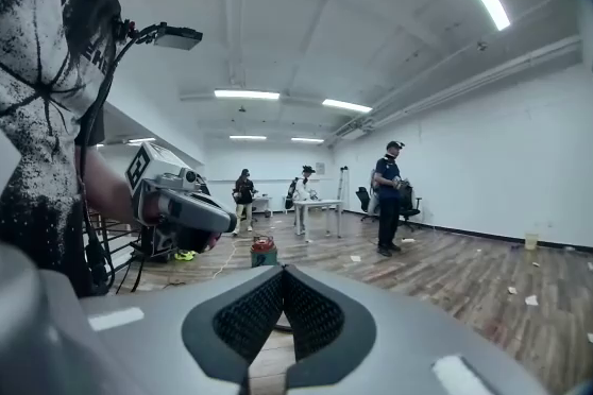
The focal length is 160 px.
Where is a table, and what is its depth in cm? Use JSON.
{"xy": [306, 205], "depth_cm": 300.3}
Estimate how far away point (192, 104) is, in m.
3.857
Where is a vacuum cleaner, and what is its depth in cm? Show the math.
Position in the image: (261, 253)
Edge pixels: (250, 252), (276, 249)
Size in pixels = sqrt((276 - 250)^2 + (252 - 249)^2) = 26 px
True size: about 30.1 cm
Depth = focal length * true size / size in pixels = 160 * 30.1 / 26 = 185.2 cm
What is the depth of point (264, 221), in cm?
466.2
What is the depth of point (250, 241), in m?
2.922
